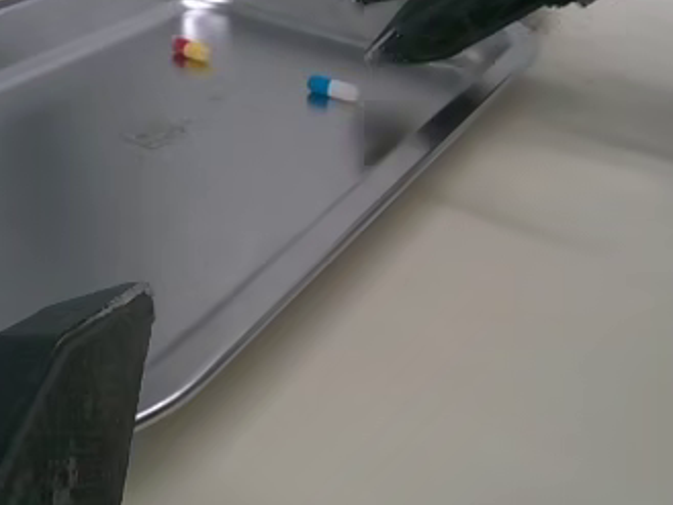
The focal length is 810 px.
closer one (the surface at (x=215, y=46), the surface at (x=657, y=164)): The surface at (x=657, y=164).
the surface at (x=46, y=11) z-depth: 35.3 cm.
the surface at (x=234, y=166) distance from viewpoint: 28.2 cm.
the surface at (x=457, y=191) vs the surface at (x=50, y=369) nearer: The surface at (x=50, y=369).
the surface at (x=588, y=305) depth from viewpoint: 22.4 cm.
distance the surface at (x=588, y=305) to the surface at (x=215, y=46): 22.9 cm.
